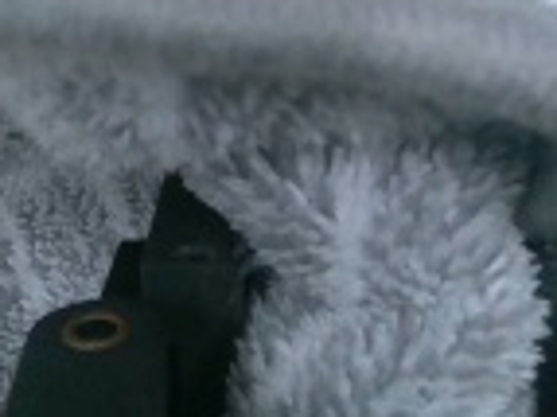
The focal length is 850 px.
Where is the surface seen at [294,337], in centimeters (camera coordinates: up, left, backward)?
(-1.1, -0.1, -7.6)

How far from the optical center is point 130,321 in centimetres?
7.4

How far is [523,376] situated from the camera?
7.6 centimetres

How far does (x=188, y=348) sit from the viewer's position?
0.257 feet

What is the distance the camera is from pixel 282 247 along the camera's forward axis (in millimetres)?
79

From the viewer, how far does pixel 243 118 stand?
3.23 inches

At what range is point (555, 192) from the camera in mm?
81

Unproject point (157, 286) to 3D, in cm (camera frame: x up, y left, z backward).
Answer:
(-0.7, 1.1, -7.8)

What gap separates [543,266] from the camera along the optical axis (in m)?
0.078

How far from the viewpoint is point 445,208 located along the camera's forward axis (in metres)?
0.077

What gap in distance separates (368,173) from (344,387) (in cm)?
1.9

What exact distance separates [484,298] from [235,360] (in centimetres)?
2.3

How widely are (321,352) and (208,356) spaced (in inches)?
0.43

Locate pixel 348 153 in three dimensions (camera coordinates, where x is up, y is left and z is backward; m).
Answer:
(0.005, -0.007, -0.079)

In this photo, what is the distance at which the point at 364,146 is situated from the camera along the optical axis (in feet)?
0.259
